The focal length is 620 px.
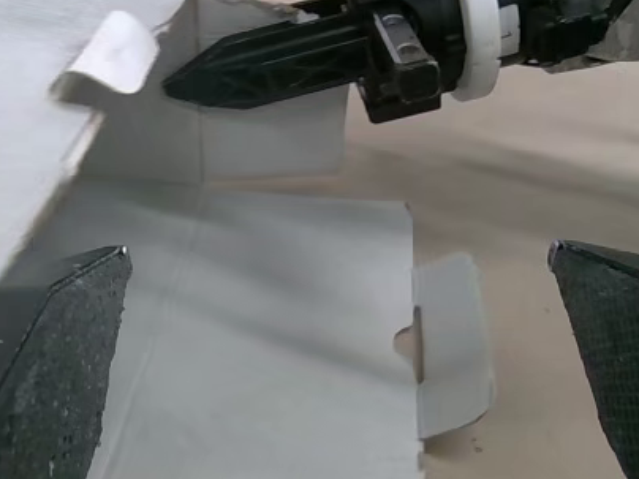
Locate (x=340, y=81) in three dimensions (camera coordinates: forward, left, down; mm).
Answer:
(207, -7, -53)

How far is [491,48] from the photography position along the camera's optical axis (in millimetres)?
201

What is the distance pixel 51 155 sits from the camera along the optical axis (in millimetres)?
130

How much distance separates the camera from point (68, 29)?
0.546ft

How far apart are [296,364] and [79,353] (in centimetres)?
11.8

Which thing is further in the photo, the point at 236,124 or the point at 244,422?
the point at 236,124

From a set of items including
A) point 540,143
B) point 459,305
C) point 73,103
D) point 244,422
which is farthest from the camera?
point 540,143

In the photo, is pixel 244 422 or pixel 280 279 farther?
pixel 280 279

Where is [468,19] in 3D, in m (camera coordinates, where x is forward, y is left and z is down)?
(0.197, -0.047, -0.070)

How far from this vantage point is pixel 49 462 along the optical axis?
69mm

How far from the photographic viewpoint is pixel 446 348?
7.97 inches

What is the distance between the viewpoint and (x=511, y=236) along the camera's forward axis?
0.250 metres

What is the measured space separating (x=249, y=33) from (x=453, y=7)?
0.219 feet

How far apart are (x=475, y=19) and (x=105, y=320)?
15.6cm

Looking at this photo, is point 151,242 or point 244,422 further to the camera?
point 151,242

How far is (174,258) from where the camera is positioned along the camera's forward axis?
223mm

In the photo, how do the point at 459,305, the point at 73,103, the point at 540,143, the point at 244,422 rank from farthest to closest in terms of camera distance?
1. the point at 540,143
2. the point at 459,305
3. the point at 244,422
4. the point at 73,103

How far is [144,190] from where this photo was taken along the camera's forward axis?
24.9cm

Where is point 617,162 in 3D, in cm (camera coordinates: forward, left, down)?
(30.3, -14.4, -3.8)

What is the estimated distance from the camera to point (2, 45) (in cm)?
15.6

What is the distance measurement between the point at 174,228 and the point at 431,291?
9.7cm

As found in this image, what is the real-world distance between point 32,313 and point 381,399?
133 mm

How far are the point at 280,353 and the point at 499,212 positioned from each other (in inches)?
4.70
